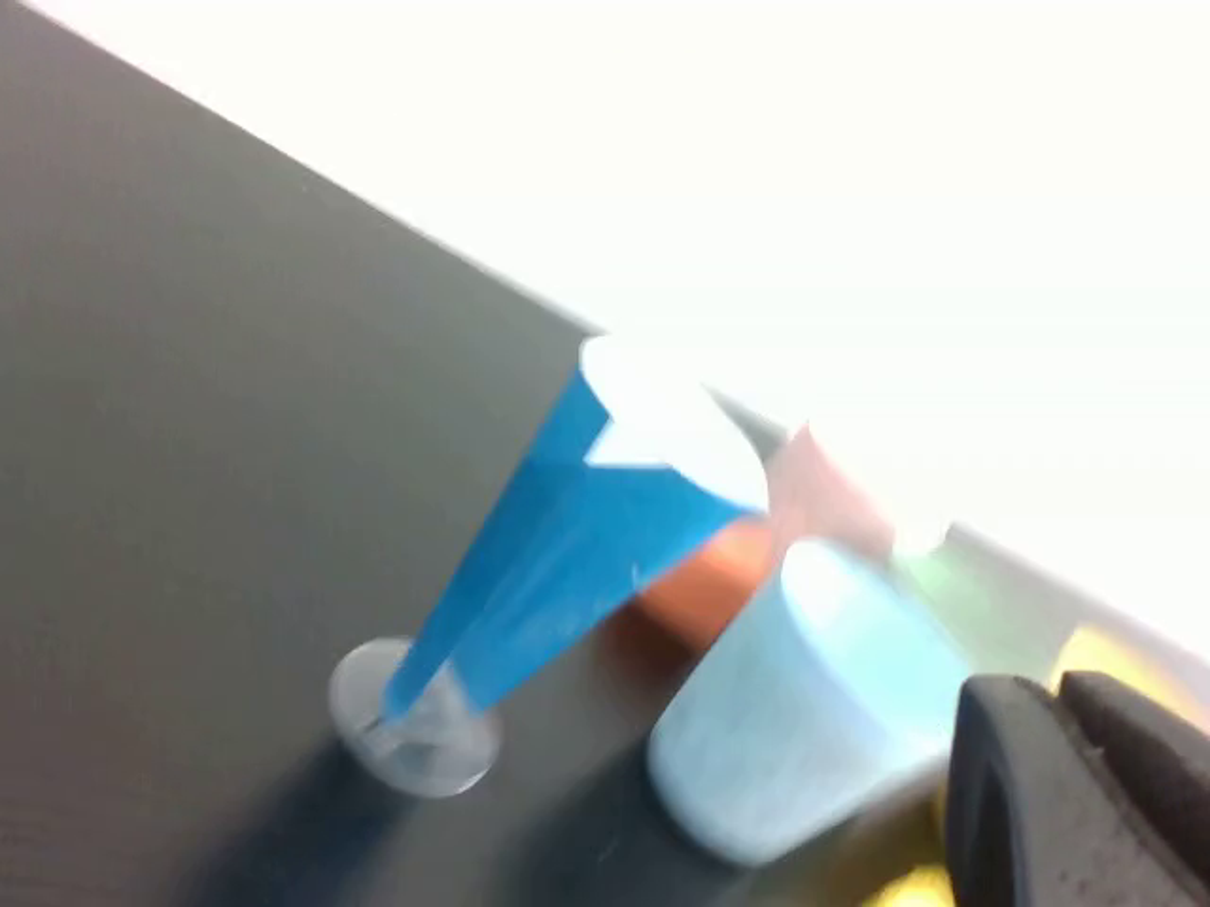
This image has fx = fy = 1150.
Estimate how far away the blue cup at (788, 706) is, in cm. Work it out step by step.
Physical size ≈ 7.0 cm
Edges: (715, 647), (892, 790)
Size in pixels = √((892 − 715)² + (790 − 647)²) = 228 px
Depth = focal length × physical size / size in pixels = 1150 × 7.0 / 228 = 35.3 cm
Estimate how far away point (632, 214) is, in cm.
65.0
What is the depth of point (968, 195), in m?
0.662
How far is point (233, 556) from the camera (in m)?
0.340
